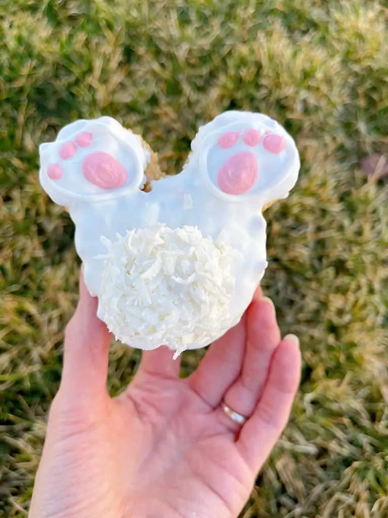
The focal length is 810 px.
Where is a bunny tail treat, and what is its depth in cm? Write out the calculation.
Pixel: (172, 223)
Edges: (81, 256), (298, 171)
Apparent size = √((298 - 81)² + (256 - 171)²) = 233 px
True size ≈ 8.5 cm
Distance = focal length · true size / apparent size = 810 · 8.5 / 233 = 29.5 cm
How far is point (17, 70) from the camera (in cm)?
39.5
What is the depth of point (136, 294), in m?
0.279
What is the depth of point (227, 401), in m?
0.358
